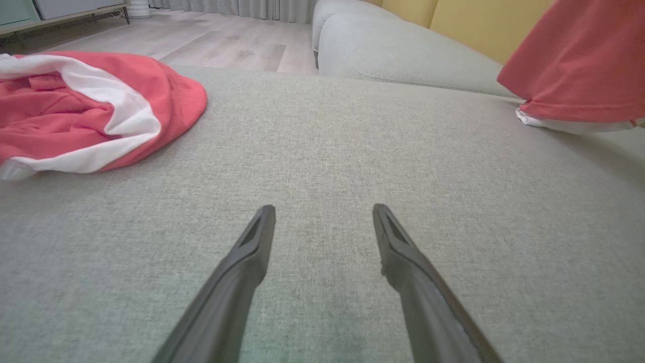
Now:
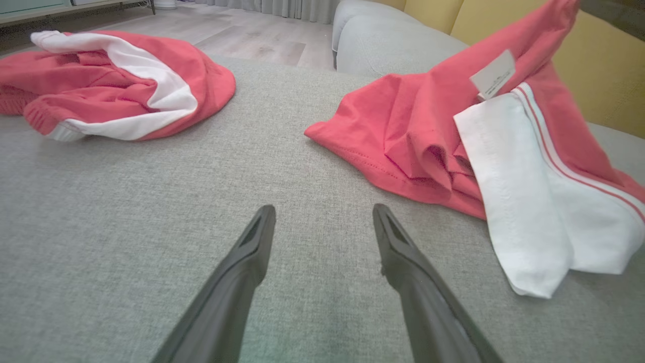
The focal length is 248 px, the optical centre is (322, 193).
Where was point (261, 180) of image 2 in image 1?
[236, 207]
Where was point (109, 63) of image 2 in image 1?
[64, 86]
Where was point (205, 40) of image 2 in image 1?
[183, 47]
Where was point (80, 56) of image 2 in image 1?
[32, 81]
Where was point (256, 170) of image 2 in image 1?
[230, 196]
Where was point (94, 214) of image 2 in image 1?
[48, 265]
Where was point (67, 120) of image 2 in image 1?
[13, 158]
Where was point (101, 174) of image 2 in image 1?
[56, 215]
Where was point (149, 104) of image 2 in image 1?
[106, 130]
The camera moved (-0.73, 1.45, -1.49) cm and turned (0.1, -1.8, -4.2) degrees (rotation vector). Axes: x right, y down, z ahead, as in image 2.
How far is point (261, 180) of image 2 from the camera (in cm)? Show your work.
In image 1: (236, 207)
Lens distortion: small
Without the rotation = (236, 207) rotated by (-0.1, 1.8, 4.2) degrees = (244, 201)
Disparity in y = 201 - 180 = 21 px
Pixels from centre = 201 - 193 = 8 px
Depth = (focal length * move down - pixels from centre * move ahead) / disparity = (248 * 1.45 - 8 * (-1.49)) / 21 = (359.6 - (-11.92)) / 21 = 371.52 / 21 = 17.7 cm
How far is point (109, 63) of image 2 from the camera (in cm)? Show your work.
In image 1: (64, 86)
Lens distortion: too large to triangulate
Depth: about 21.4 cm
